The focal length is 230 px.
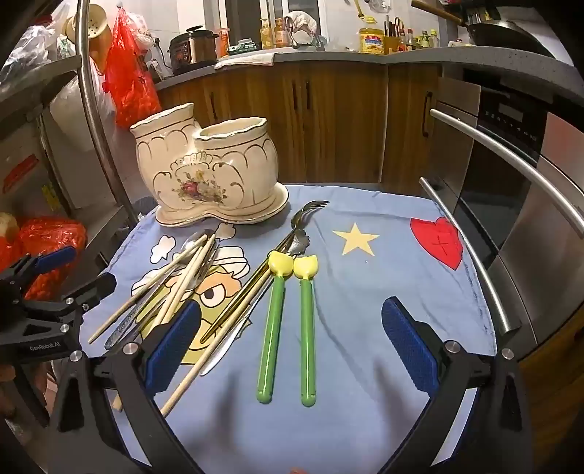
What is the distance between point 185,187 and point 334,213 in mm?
180

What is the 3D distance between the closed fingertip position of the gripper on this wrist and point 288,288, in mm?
70

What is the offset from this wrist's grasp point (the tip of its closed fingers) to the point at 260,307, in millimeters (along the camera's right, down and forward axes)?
(-26, 22, 57)

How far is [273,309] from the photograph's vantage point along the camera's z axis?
17.6 centimetres

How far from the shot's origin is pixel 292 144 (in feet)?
3.46

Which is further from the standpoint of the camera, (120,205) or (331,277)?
(120,205)

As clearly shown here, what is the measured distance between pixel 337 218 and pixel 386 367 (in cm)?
17.7

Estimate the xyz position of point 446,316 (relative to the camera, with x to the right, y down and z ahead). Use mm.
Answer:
(137, 67, 152)

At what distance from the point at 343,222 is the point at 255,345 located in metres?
0.17

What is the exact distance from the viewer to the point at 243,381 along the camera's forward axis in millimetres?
137

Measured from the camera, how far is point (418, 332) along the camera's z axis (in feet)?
0.24

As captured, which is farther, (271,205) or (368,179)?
(368,179)

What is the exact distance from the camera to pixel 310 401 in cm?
12.0

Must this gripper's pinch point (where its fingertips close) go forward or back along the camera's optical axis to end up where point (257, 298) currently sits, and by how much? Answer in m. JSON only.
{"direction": "forward", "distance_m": 0.065}

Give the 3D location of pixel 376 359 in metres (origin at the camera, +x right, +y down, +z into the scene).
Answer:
(0.064, 0.088, 0.140)

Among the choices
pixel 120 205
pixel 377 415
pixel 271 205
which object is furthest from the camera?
pixel 120 205

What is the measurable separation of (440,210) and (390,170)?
784 mm

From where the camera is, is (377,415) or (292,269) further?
(292,269)

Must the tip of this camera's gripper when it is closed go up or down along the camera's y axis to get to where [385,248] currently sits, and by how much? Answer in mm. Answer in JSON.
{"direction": "up", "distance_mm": 27}

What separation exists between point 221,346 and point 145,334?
0.261ft

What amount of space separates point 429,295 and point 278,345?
139 millimetres

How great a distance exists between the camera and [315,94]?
0.87 m

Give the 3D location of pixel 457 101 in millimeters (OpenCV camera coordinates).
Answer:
(400, -328, 341)

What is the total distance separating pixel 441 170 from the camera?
495mm

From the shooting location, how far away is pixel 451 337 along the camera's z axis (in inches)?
5.38

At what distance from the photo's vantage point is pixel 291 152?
1088 millimetres

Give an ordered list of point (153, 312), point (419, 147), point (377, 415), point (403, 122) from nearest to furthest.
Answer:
1. point (377, 415)
2. point (153, 312)
3. point (419, 147)
4. point (403, 122)
